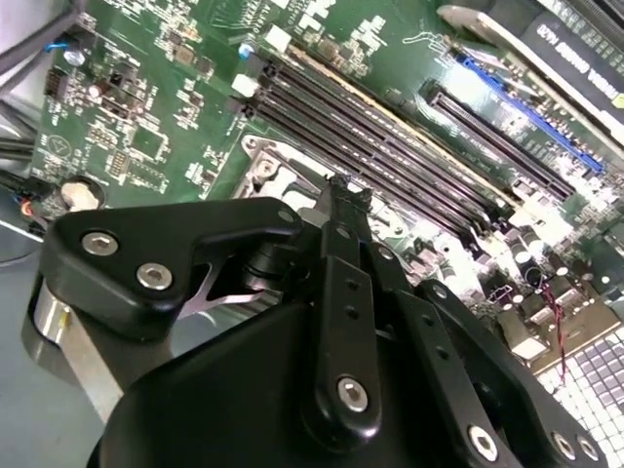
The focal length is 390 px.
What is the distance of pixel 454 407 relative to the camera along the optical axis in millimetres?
69

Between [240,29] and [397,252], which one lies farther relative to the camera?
[397,252]

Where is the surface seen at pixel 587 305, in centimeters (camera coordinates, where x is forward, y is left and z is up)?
(22.1, -16.0, -4.3)

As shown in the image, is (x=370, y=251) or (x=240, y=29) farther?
(x=240, y=29)

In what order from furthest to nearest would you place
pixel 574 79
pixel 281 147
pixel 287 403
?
pixel 281 147, pixel 574 79, pixel 287 403

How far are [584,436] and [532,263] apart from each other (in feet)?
0.525

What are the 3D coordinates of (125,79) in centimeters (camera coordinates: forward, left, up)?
(17.8, 8.6, 7.1)

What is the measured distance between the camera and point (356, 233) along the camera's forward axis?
12.4cm

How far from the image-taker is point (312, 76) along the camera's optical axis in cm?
17.0

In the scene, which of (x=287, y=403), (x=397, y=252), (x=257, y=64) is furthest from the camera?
(x=397, y=252)

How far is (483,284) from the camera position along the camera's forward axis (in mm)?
238

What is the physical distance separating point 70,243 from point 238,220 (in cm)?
4.0

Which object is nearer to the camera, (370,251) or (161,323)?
(161,323)

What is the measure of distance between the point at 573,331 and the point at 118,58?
279 millimetres

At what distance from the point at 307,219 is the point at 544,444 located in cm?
8.5

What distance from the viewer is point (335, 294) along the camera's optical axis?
0.085 m

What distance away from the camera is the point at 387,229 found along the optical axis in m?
0.216

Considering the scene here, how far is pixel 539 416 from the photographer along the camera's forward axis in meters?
0.081

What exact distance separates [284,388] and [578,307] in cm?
22.6

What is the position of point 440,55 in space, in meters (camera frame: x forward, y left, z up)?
(0.166, -0.056, 0.077)

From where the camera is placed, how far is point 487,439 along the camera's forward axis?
6.5cm

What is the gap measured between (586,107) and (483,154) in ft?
0.273

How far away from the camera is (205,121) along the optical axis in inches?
7.44
